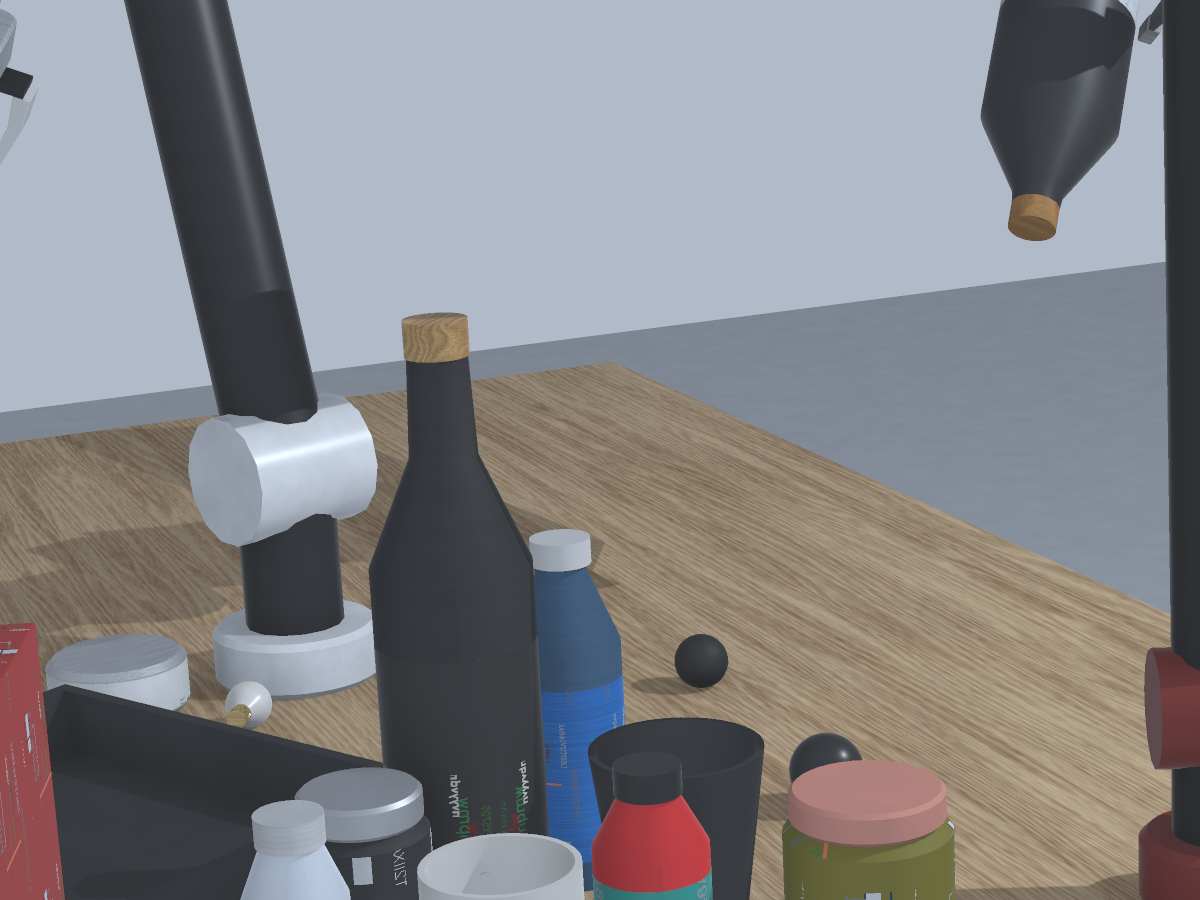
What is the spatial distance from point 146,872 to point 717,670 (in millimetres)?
390

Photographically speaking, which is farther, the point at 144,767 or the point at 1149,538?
the point at 1149,538

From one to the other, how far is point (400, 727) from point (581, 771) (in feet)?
0.402

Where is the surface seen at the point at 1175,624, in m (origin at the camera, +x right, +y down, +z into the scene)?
(0.267, 0.081, 1.231)

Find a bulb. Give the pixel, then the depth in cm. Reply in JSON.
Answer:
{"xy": [248, 705], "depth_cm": 155.8}

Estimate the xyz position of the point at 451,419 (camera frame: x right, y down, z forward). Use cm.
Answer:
(-6.7, -1.4, 119.3)

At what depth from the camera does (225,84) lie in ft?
5.266

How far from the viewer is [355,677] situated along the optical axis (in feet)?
5.360

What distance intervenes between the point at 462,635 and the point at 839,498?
86.0cm

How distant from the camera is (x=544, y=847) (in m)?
1.116

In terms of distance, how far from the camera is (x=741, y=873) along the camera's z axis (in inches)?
48.27

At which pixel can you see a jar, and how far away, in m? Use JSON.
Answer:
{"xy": [373, 829], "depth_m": 1.158}

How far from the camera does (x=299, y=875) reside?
1.090 metres

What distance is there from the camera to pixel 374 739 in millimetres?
1544

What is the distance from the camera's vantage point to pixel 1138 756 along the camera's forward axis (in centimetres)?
145.5

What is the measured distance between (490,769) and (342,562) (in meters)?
0.719

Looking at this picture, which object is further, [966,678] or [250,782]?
[966,678]

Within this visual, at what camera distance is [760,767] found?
122.3 centimetres

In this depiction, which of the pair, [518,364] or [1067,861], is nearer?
[1067,861]
